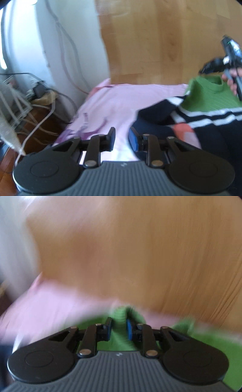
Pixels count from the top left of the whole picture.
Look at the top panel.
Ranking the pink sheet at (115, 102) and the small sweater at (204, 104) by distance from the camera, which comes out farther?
the pink sheet
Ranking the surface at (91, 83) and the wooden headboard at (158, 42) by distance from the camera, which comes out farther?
the surface at (91, 83)
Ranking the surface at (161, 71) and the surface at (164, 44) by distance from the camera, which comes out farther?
the surface at (161, 71)
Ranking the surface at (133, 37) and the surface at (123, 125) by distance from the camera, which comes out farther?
the surface at (133, 37)
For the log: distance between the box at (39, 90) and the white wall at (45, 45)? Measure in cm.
around 22.0 cm
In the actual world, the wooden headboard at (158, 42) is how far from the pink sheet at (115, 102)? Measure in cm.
around 29.0 cm
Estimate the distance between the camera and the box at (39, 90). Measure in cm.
around 38.7 cm
